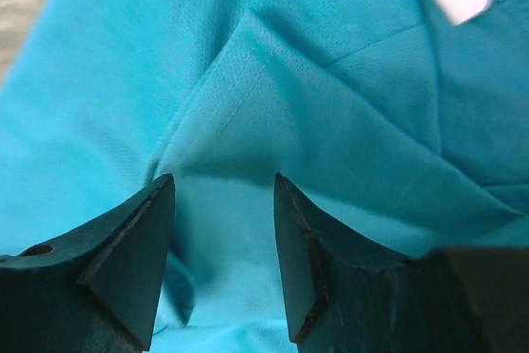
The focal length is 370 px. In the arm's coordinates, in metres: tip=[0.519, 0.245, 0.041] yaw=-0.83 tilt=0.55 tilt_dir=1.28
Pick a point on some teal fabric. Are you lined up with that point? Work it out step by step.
Teal fabric: at (216, 49)
Spot straight below the gripper: (230, 171)
Gap right in the image ≈ -0.006 m
Gap up in the image ≈ 0.050 m
Image right, in the arm's axes = (cos(yaw), sin(yaw)) = (cos(-0.83), sin(-0.83)) = (0.675, -0.738)
Image up, in the arm's axes = (-sin(yaw), cos(yaw)) = (0.738, 0.675)
Move = gap right × image right + gap up × image up = -0.006 × (0.675, -0.738) + 0.050 × (0.738, 0.675) = (0.033, 0.038) m
Target = tip + move = (0.519, 0.245) + (0.033, 0.038) = (0.552, 0.283) m
Length of the move = √(0.033² + 0.038²) = 0.050 m
Lined up (within 0.02 m)? 0.050 ≥ 0.02, so no
